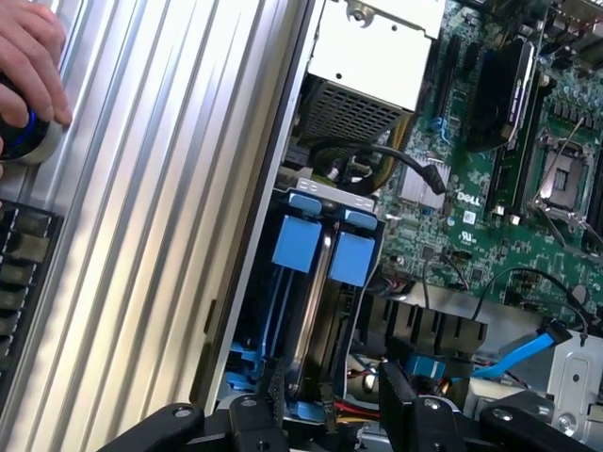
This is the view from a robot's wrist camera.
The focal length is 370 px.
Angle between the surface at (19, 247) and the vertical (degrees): 73
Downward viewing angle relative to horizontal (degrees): 78
